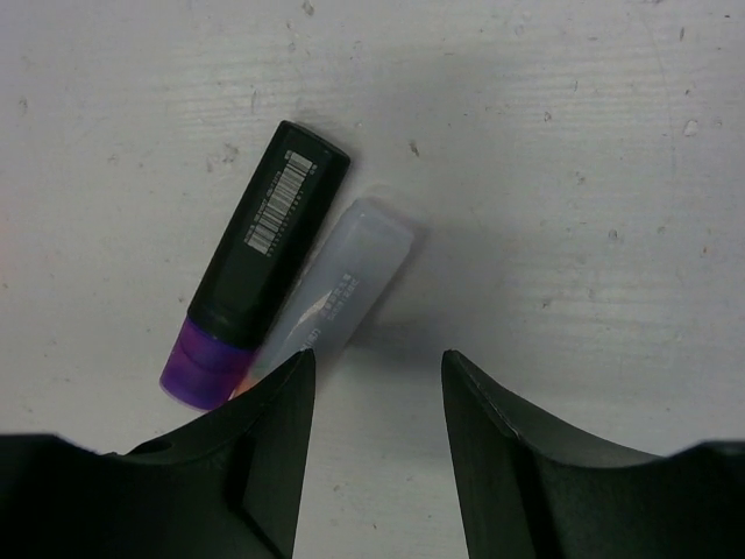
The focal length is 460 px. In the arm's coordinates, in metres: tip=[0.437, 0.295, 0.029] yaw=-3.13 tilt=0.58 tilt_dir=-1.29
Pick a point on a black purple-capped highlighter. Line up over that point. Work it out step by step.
Black purple-capped highlighter: pixel (254, 267)
Going straight down, the gripper lands at: (383, 328)
Error right in the picture: about -0.039 m
Error up in the picture: about 0.024 m
Picture right, in the arm's axes = (cos(yaw), sin(yaw)) = (cos(-3.13), sin(-3.13)) = (-1.000, -0.012)
Picture up, in the arm's axes = (-sin(yaw), cos(yaw)) = (0.012, -1.000)
Move = error right * picture right + error up * picture up = -0.039 * (-1.000, -0.012) + 0.024 * (0.012, -1.000) = (0.039, -0.024) m
Target = tip + move = (0.437, 0.295) + (0.039, -0.024) = (0.476, 0.271) m
Distance to move = sqrt(0.039^2 + (-0.024)^2) = 0.046 m
Lined up before moving (within 0.02 m)? 0.046 >= 0.02, so no
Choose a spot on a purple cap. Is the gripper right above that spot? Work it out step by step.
Purple cap: pixel (203, 372)
Going straight down, the gripper lands at: (383, 328)
Error right in the picture: about -0.060 m
Error up in the picture: about -0.014 m
Picture right, in the arm's axes = (cos(yaw), sin(yaw)) = (cos(-3.13), sin(-3.13)) = (-1.000, -0.012)
Picture up, in the arm's axes = (-sin(yaw), cos(yaw)) = (0.012, -1.000)
Move = error right * picture right + error up * picture up = -0.060 * (-1.000, -0.012) + (-0.014) * (0.012, -1.000) = (0.060, 0.015) m
Target = tip + move = (0.437, 0.295) + (0.060, 0.015) = (0.497, 0.310) m
Distance to move = sqrt(0.060^2 + 0.015^2) = 0.062 m
Lined up (within 0.02 m)? 0.062 >= 0.02, so no
